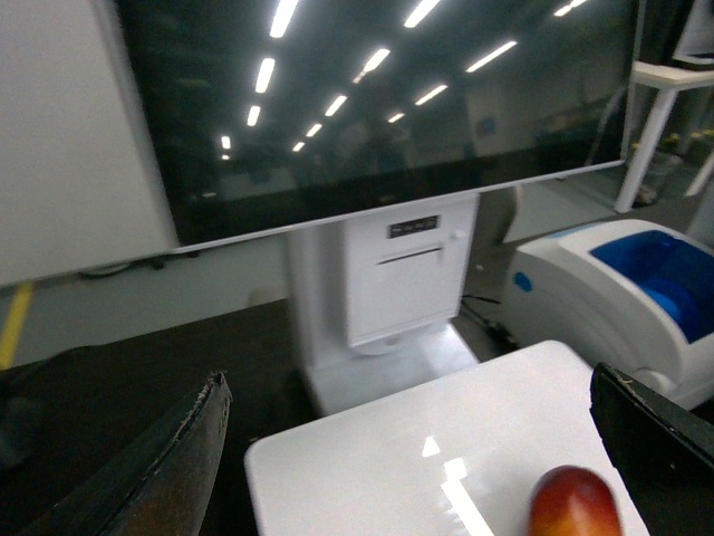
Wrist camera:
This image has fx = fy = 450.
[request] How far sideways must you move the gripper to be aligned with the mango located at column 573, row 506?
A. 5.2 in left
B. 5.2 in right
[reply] B. 5.2 in right
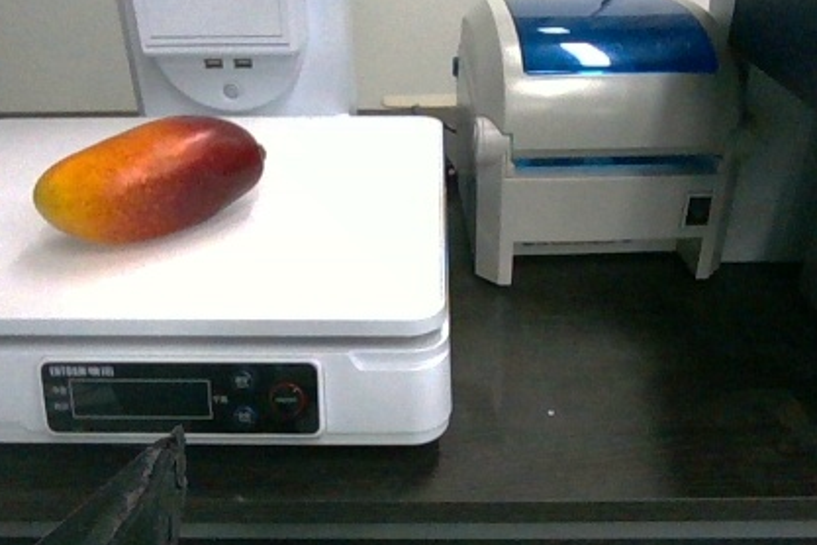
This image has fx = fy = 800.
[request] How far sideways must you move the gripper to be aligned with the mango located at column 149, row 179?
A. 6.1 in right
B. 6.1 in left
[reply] B. 6.1 in left
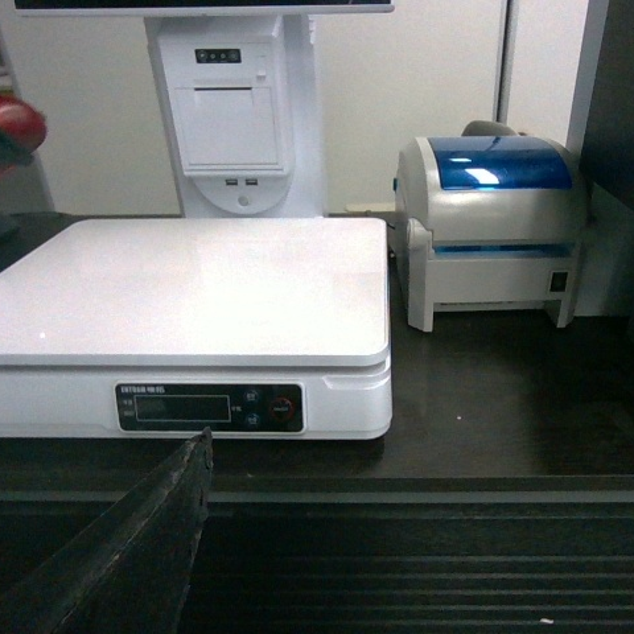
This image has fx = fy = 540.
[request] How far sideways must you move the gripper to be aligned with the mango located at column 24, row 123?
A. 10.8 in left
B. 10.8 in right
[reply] A. 10.8 in left
